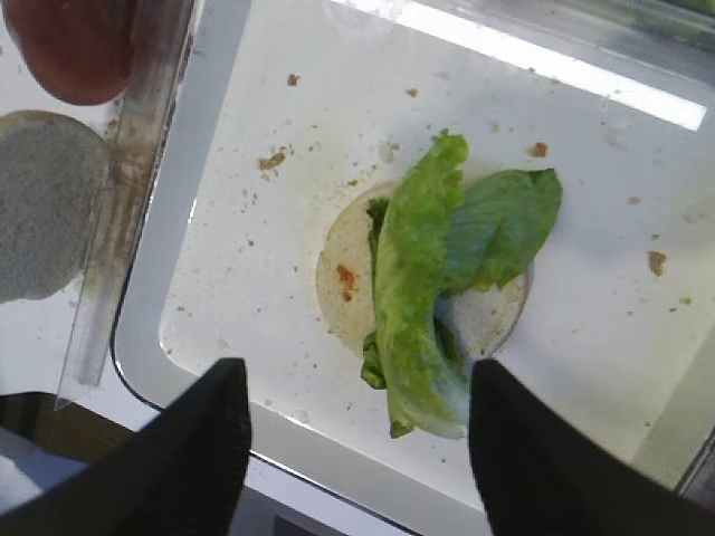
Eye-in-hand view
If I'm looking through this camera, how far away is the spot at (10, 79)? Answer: 11.0 inches
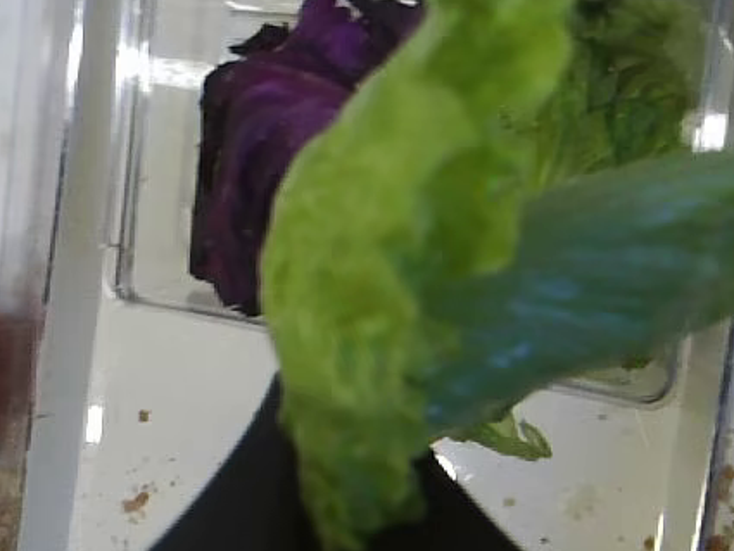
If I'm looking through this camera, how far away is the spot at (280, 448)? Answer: 3.7 inches
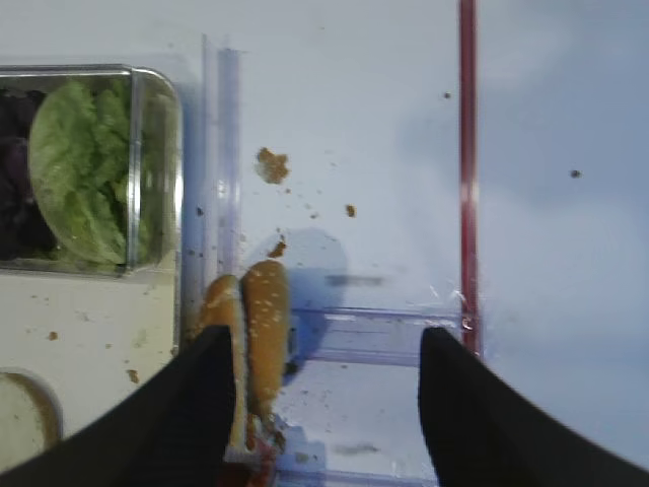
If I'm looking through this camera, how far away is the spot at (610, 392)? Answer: 12.3 inches
